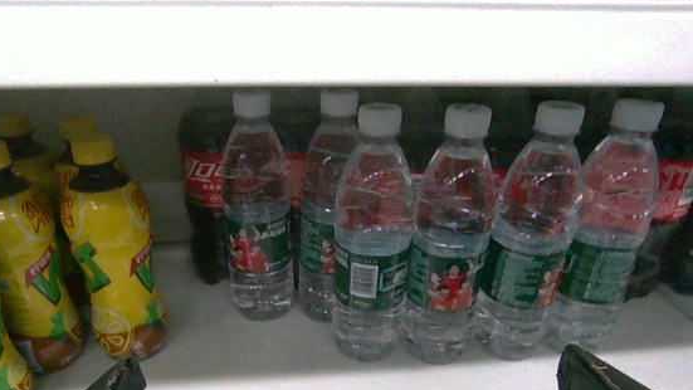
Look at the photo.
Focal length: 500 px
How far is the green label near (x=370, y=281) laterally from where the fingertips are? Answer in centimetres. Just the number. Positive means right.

4.8

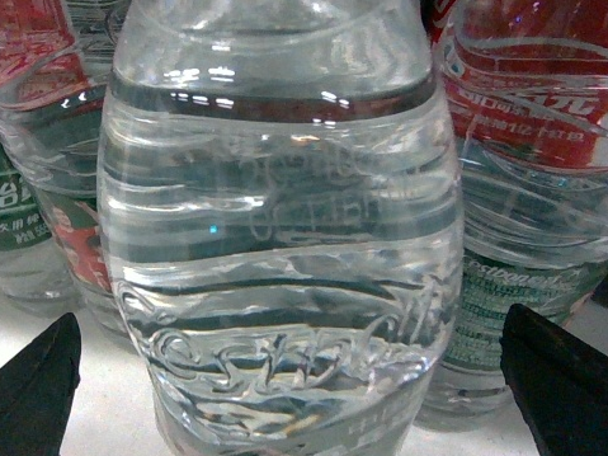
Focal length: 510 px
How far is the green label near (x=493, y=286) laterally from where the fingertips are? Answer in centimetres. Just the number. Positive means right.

5.8

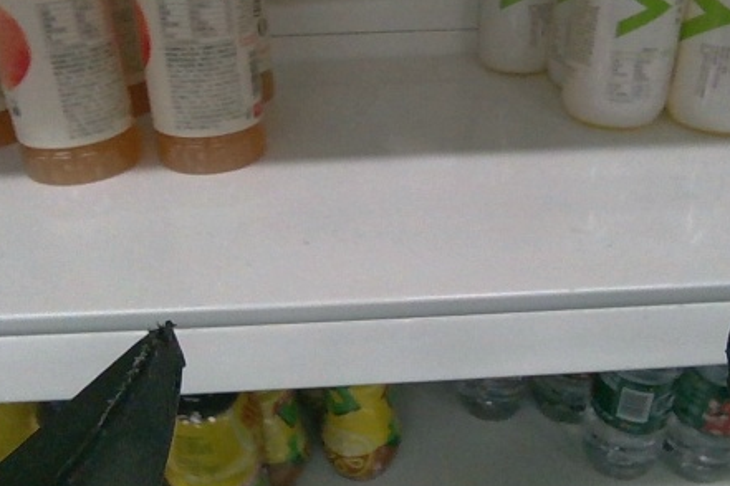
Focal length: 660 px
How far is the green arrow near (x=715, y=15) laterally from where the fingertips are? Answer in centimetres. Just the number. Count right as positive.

17.9

